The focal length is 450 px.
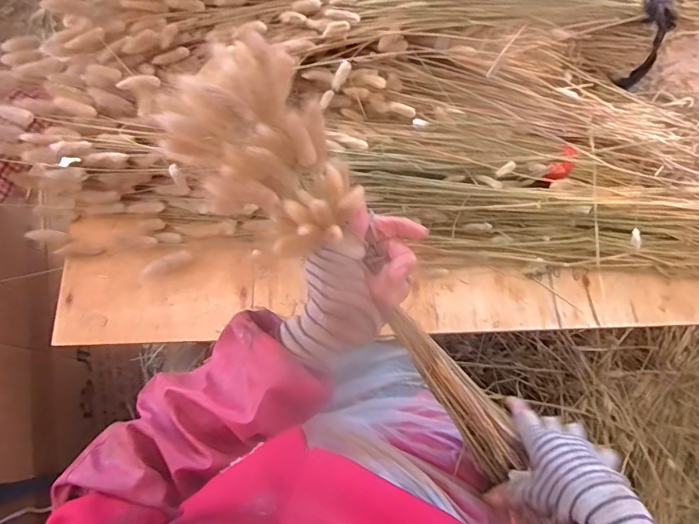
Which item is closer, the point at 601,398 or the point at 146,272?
the point at 146,272

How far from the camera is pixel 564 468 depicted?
373 millimetres

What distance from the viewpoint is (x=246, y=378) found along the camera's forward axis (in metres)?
0.342

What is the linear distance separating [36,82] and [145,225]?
0.221 metres

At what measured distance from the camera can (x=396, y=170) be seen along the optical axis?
1.737ft

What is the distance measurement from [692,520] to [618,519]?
2.677 feet

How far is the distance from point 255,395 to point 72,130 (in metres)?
0.406

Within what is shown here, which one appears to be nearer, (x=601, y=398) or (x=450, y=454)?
(x=450, y=454)

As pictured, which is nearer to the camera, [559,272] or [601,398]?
[559,272]

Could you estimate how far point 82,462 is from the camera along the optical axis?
1.074 feet

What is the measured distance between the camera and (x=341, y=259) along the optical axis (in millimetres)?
331

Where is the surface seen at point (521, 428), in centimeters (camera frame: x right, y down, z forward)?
(16.3, 15.8, 43.2)

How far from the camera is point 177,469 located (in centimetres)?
31.5

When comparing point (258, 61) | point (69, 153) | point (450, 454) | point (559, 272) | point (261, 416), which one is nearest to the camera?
point (258, 61)

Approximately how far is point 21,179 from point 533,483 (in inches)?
25.92

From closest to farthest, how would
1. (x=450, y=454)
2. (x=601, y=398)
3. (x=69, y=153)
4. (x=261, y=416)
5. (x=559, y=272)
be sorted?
1. (x=261, y=416)
2. (x=450, y=454)
3. (x=69, y=153)
4. (x=559, y=272)
5. (x=601, y=398)

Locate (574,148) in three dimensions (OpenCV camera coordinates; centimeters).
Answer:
(25.9, -13.1, 52.4)

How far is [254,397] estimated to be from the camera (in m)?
0.330

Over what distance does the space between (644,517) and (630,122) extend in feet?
1.389

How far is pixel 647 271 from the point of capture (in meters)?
0.564

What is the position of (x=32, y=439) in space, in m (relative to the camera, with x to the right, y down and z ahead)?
(-0.429, 0.241, 0.616)

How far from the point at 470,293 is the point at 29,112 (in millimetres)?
559

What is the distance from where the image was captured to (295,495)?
267mm
